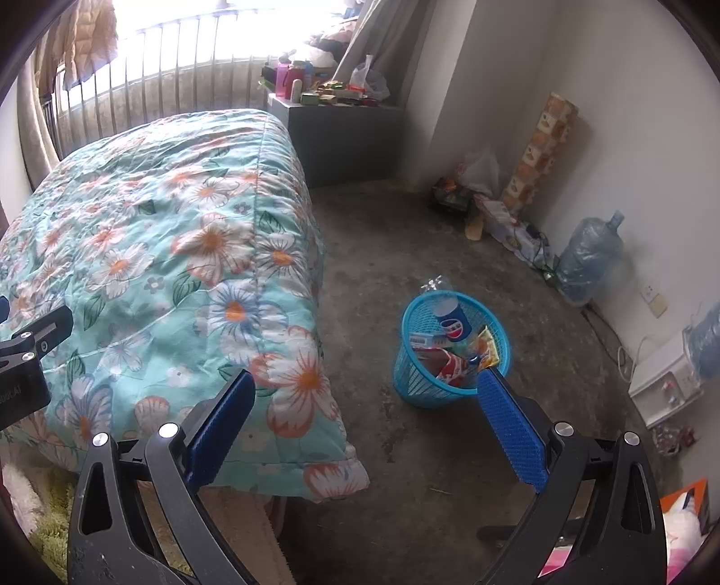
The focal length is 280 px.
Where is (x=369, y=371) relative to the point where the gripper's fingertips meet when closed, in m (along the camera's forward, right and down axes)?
(0.576, 0.003, 0.165)

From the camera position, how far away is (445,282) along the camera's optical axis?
557mm

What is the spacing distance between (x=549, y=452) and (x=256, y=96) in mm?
2581

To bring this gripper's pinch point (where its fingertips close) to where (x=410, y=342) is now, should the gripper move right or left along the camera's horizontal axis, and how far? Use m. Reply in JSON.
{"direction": "right", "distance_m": 0.087}

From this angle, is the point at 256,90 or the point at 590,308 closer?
the point at 590,308

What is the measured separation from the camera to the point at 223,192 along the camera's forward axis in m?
0.24

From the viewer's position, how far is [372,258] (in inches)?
38.89

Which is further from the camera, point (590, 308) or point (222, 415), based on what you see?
point (590, 308)

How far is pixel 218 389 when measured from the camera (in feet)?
0.46

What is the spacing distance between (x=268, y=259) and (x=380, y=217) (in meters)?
1.01

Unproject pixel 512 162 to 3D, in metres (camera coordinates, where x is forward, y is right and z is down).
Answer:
(1.372, 0.871, -0.797)

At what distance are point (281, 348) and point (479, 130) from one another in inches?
59.80

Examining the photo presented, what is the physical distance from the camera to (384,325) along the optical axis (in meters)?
0.81

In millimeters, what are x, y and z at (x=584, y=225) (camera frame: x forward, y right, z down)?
(955, 992, -318)

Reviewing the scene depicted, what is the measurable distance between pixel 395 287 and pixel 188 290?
0.78 m

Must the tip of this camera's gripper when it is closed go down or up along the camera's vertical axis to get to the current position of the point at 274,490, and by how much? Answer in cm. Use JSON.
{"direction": "down", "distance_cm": 8.7}

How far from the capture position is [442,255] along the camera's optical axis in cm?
108.1

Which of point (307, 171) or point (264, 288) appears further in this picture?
point (307, 171)

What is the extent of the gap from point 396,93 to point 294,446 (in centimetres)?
161.6

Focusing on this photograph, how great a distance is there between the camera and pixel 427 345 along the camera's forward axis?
0.57m

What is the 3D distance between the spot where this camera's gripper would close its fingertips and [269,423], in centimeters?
7.2

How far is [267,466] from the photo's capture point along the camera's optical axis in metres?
0.14

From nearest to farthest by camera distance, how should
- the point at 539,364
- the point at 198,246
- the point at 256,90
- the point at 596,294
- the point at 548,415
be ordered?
the point at 198,246, the point at 548,415, the point at 539,364, the point at 596,294, the point at 256,90

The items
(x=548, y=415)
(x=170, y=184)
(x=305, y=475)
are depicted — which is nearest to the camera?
(x=305, y=475)

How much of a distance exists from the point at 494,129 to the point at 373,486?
167.2cm

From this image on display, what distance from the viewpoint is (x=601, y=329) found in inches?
40.02

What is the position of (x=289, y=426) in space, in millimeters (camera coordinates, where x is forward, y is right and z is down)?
(148, -47, 79)
